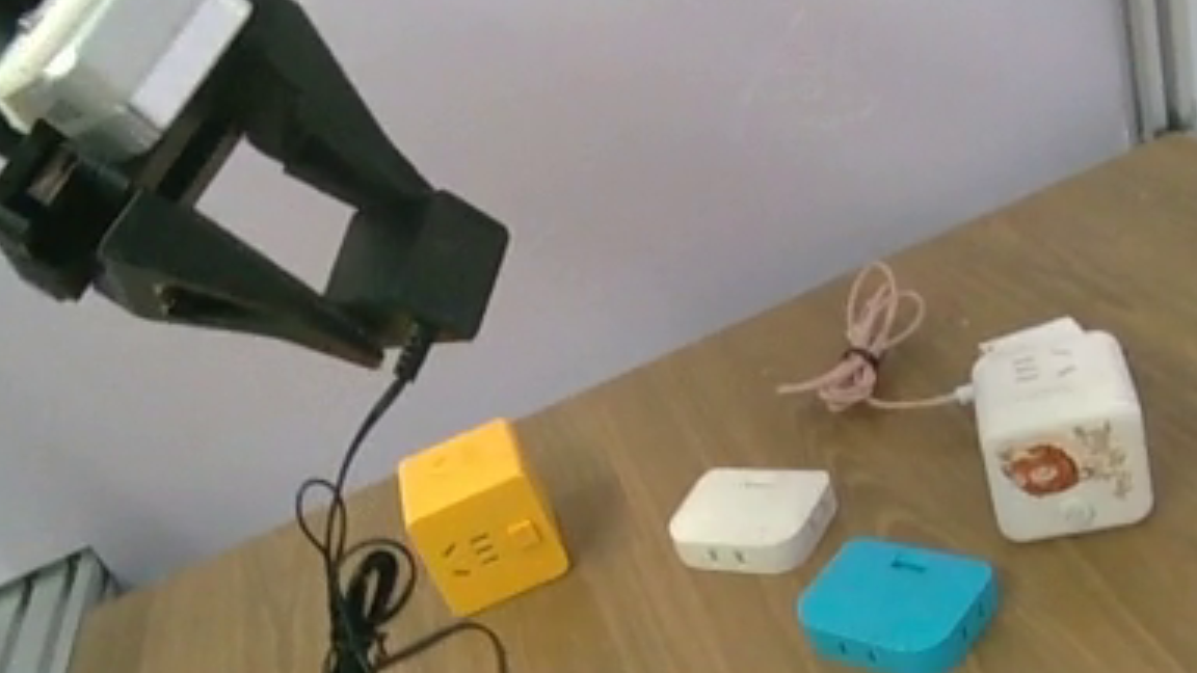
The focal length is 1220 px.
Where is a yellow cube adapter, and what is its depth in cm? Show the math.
Pixel: (475, 509)
Edge pixels: (445, 444), (510, 596)
Size in the image = √((510 − 445)² + (596 − 444)²) = 165 px
Real size ≈ 7.8 cm
Depth = focal length × real size ÷ size in the image = 1220 × 7.8 ÷ 165 = 57.7 cm
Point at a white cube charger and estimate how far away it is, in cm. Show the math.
Pixel: (746, 518)
Edge pixels: (671, 520), (830, 520)
Size in the image = 830 − 671 = 159 px
Real size ≈ 7.0 cm
Depth = focal length × real size ÷ size in the image = 1220 × 7.0 ÷ 159 = 53.7 cm
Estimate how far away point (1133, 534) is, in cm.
46.1
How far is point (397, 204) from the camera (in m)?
0.338
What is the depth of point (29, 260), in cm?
31.5
